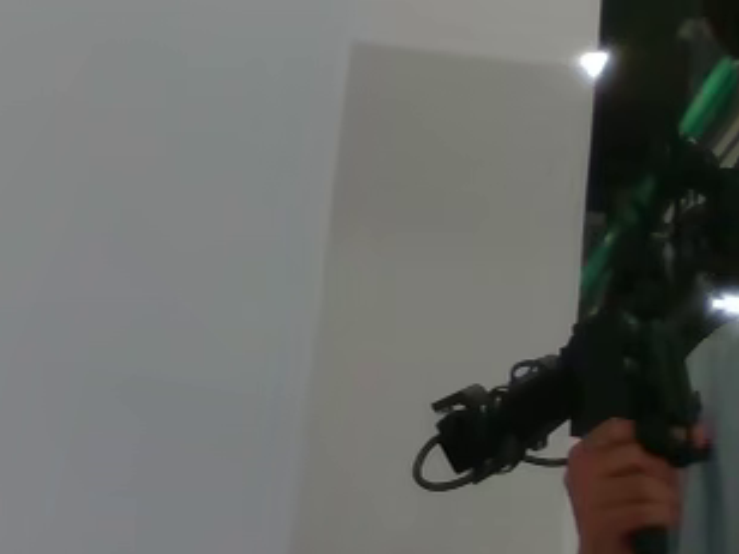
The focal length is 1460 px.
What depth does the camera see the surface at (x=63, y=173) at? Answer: 0.874 metres.
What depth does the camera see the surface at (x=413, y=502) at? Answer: 1.738 metres.
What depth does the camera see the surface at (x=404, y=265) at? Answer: 1.833 metres.
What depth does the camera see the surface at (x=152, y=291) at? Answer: 0.876 metres.
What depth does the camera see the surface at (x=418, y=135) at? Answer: 1.900 metres.
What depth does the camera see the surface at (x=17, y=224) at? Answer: 0.858 metres.
